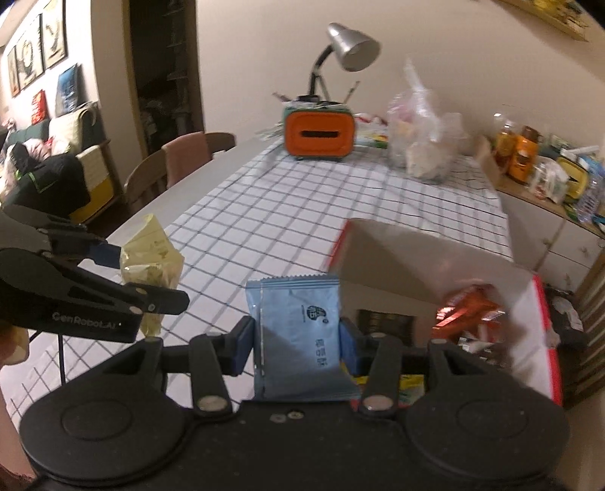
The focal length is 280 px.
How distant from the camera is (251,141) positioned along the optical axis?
0.849 m

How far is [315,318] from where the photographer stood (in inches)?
5.34

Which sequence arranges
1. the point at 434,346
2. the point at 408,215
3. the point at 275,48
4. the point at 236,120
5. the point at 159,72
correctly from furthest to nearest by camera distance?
the point at 159,72 → the point at 236,120 → the point at 275,48 → the point at 408,215 → the point at 434,346

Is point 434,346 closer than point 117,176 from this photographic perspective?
Yes

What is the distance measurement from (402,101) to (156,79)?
10.598 ft

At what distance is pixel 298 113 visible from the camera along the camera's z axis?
63.6cm

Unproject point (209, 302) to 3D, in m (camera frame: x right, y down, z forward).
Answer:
(-0.124, 0.063, 0.381)

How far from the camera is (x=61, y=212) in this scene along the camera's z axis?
1.275 metres

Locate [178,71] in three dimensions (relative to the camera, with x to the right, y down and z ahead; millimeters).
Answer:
(-1345, -2108, 2462)

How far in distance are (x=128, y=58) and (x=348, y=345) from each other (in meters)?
2.428

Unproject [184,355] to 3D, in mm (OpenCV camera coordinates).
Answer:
(-37, 32, 83)

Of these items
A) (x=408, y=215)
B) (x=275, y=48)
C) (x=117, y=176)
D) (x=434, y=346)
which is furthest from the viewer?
(x=117, y=176)

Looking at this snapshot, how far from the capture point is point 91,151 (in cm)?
142.1

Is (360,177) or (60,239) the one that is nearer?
(60,239)

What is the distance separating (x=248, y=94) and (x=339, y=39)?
0.584 m

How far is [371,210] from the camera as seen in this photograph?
556mm

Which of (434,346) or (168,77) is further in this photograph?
(168,77)

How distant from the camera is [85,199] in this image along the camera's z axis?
146.8cm

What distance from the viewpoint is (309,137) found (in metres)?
0.680

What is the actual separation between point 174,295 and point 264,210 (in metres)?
0.398

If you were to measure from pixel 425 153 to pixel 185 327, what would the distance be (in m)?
0.642

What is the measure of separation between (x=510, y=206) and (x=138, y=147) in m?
2.452

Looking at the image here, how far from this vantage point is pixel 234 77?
1.056 meters
